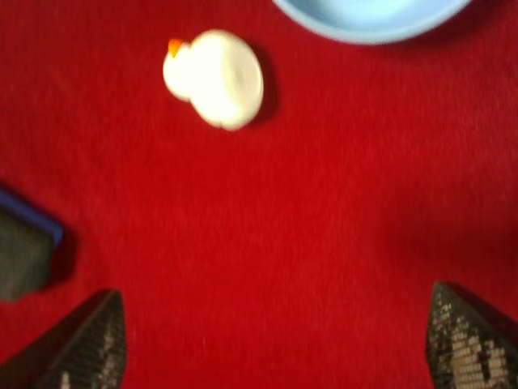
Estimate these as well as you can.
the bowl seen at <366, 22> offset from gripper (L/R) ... right 5.2 cm
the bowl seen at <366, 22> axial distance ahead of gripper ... 17.1 cm
